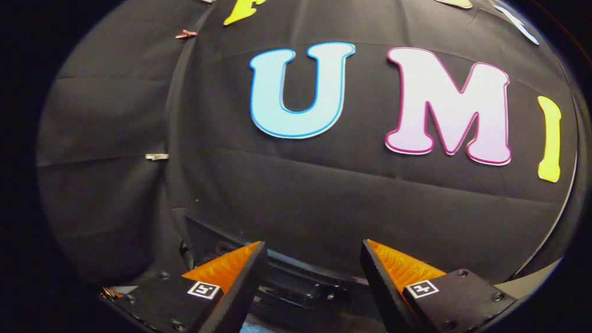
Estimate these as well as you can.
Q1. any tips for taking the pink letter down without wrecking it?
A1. Hold it by an edge and peel it off slowly so the thin shape doesn't bend or tear.

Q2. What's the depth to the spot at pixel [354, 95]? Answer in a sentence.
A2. In camera coordinates, the spot at pixel [354, 95] has a depth of 434 mm.

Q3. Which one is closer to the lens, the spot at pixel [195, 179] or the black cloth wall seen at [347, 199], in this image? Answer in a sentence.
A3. Between the black cloth wall seen at [347, 199] and the spot at pixel [195, 179], the nearer to the camera turns out to be the black cloth wall seen at [347, 199].

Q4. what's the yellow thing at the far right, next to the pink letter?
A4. a yellow cutout letter I

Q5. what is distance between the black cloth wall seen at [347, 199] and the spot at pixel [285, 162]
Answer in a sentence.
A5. The distance from the black cloth wall seen at [347, 199] to the spot at pixel [285, 162] is 210 mm.

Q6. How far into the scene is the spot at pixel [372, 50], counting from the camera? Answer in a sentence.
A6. Along the camera's viewing axis, the spot at pixel [372, 50] is 389 mm out.

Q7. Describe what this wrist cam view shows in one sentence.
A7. A fisheye view of a two-finger gripper in front of black fabric with colorful cutout letters on it, including a blue U and a pink M.

